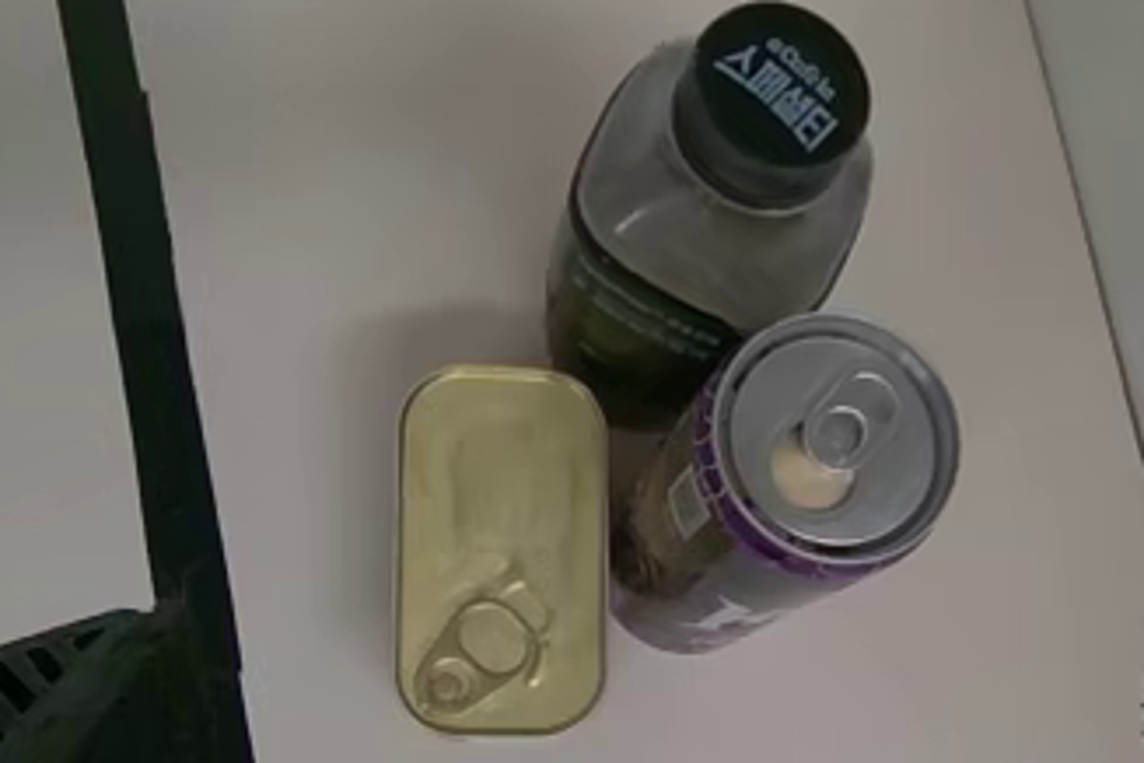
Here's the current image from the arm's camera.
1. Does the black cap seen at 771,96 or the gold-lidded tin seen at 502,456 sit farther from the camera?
Looks like the gold-lidded tin.
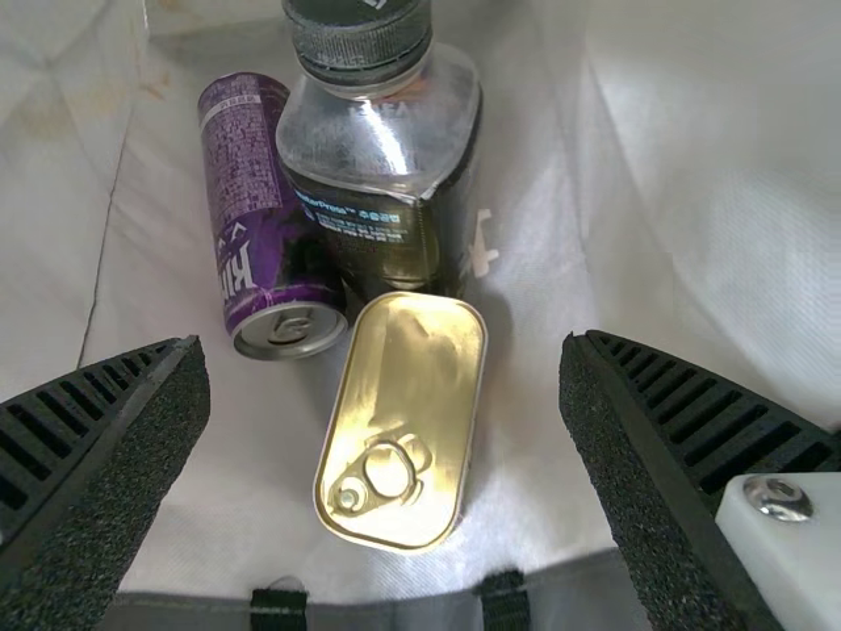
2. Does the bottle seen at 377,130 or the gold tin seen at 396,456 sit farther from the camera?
Looks like the gold tin.
